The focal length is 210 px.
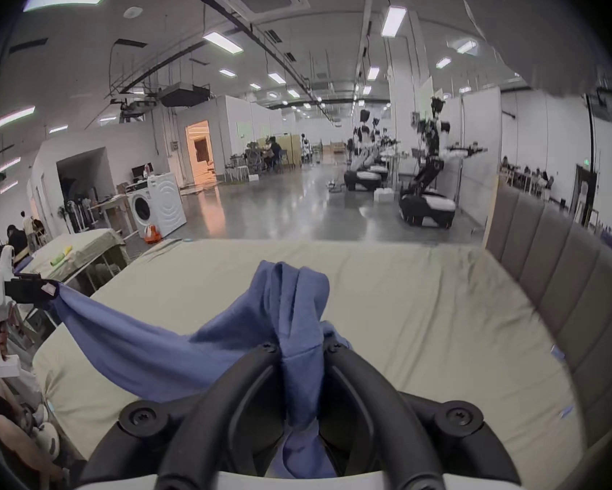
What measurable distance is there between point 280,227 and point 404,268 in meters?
1.916

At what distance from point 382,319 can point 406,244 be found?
21.01 inches

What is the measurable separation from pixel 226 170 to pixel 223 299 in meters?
6.891

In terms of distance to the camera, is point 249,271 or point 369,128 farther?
point 369,128

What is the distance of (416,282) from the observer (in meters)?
0.680

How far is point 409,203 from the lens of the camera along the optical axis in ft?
7.219

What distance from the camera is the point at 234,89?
6.175 metres

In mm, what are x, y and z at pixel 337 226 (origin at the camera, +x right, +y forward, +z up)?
(370, 2425, 222)

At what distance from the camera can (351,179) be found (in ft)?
12.408

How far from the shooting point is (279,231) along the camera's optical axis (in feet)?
7.967

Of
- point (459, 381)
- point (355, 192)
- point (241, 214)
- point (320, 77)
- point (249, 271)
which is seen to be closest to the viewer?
point (459, 381)

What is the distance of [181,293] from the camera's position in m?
0.690

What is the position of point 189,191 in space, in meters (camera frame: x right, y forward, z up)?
(-3.700, 5.759, 1.728)

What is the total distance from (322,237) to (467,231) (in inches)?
72.13

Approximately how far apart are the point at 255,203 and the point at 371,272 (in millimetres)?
3272

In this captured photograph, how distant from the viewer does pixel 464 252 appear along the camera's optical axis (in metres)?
0.822

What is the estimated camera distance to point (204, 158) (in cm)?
683.9

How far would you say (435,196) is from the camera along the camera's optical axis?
218.4 cm

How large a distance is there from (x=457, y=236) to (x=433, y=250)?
62.57 inches

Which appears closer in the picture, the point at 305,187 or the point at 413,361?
the point at 413,361

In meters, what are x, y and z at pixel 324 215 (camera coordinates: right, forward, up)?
(0.246, 2.773, 0.396)

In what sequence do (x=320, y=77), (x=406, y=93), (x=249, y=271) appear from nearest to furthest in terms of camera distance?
(x=249, y=271)
(x=406, y=93)
(x=320, y=77)

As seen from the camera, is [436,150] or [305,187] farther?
[305,187]
